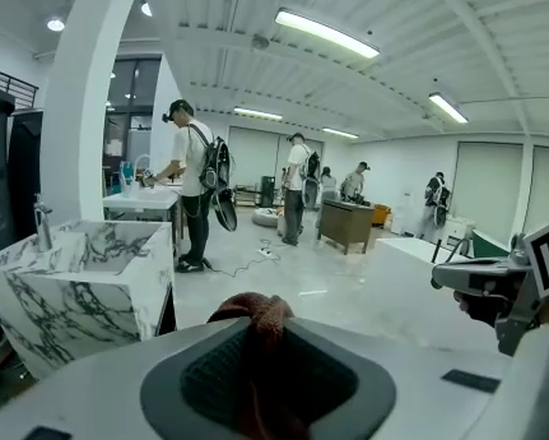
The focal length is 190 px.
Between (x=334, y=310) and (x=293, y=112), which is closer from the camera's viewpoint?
(x=334, y=310)

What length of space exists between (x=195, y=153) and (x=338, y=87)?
306.4 cm

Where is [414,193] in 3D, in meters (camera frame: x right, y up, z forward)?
(3.485, 0.667, 4.248)

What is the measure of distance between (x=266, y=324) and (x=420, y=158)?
561.7 centimetres

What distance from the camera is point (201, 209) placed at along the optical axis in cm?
172.2

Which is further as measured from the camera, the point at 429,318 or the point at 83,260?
the point at 429,318

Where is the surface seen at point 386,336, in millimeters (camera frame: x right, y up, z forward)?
(855, -866, 1222)

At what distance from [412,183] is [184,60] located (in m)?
5.465

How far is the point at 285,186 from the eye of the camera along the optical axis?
2.831 meters

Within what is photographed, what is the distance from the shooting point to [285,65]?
8.614 feet

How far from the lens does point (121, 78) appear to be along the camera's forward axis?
13.292 feet

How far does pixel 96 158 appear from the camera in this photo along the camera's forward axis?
2.285ft

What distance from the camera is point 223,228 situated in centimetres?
337.5

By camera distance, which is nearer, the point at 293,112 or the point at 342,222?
the point at 342,222

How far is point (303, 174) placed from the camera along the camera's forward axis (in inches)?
108.44

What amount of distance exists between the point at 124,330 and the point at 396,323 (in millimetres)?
1826

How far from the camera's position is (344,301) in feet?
5.451

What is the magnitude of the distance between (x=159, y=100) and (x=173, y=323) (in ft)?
19.326

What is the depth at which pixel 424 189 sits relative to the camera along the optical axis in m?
4.000

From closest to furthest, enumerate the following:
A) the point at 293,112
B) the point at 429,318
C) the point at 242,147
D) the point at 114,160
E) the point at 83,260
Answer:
the point at 83,260
the point at 429,318
the point at 114,160
the point at 293,112
the point at 242,147

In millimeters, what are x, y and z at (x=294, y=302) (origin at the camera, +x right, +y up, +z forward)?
(180, -710, 1575)

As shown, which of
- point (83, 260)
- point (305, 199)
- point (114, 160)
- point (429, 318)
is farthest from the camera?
point (114, 160)

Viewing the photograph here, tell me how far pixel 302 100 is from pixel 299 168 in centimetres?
225.2
